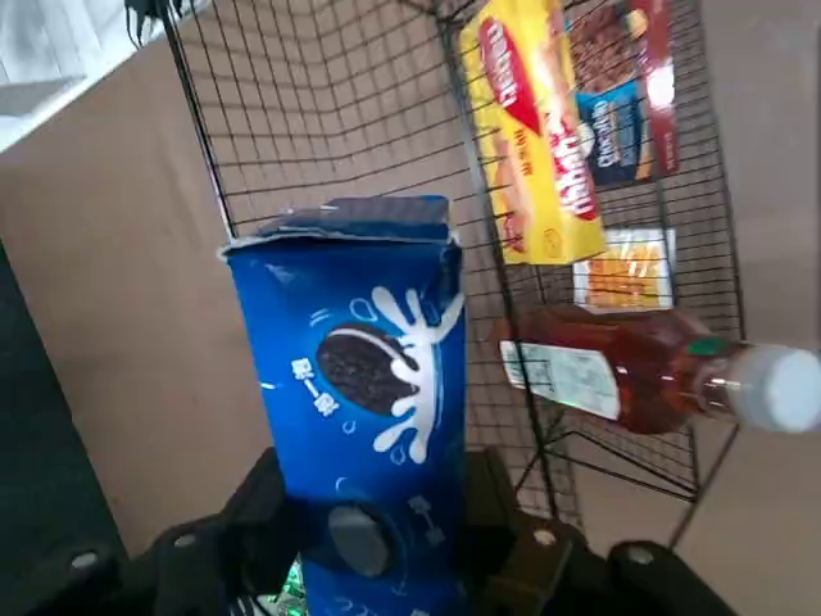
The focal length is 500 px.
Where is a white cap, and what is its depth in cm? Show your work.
Pixel: (774, 384)
Edges: (774, 345), (774, 430)
Size in the image = 430 - 345 = 85 px
True size: about 3.8 cm
Depth = focal length * true size / size in the image = 500 * 3.8 / 85 = 22.4 cm
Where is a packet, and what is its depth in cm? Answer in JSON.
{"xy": [515, 45], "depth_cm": 34.4}
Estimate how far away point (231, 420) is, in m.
1.012
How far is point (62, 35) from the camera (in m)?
0.945
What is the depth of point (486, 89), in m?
0.380
